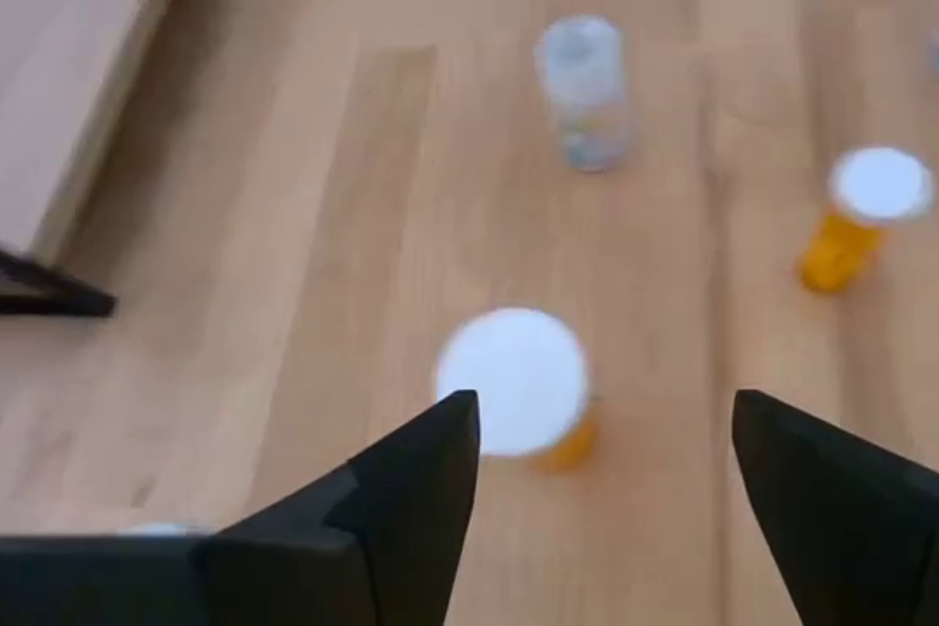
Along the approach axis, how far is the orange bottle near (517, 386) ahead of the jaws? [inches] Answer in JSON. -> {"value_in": 1.9}
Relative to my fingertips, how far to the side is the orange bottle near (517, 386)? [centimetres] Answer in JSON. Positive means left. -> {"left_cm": 2.0}
